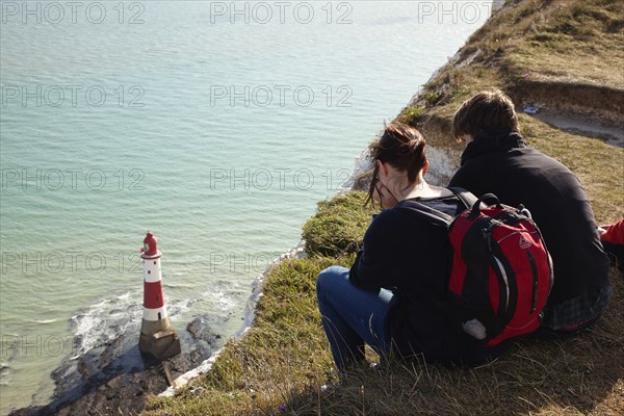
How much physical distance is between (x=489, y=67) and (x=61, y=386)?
36.9ft

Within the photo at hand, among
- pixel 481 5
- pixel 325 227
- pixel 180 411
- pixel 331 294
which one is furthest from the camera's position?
pixel 481 5

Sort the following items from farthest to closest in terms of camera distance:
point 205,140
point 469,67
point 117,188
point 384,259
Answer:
point 205,140 → point 117,188 → point 469,67 → point 384,259

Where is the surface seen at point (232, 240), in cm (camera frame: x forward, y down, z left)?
(2003, 96, 234)

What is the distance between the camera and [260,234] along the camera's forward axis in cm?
2055

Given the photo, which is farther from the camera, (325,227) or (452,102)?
(452,102)

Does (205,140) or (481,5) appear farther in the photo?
(481,5)

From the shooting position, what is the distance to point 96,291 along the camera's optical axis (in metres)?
16.7

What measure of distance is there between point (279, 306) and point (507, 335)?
14.5 feet

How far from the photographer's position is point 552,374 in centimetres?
440

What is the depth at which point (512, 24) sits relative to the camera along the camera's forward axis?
1906 centimetres

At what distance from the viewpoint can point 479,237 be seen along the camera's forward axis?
3.61m

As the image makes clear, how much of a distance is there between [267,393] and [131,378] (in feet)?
27.1

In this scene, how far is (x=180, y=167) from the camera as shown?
26.2 m

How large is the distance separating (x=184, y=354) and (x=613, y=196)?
8280 millimetres

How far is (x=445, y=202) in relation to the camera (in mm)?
4141

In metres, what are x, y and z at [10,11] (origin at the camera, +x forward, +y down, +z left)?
(57.44, -16.52, 25.38)

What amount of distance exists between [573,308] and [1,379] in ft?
39.0

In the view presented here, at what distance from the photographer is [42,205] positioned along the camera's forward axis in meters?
22.8

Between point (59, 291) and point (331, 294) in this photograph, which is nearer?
point (331, 294)

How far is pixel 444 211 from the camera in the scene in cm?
404

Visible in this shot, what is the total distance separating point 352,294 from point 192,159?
2310 centimetres

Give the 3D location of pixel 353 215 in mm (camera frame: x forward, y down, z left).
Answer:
(10266, 118, -619)
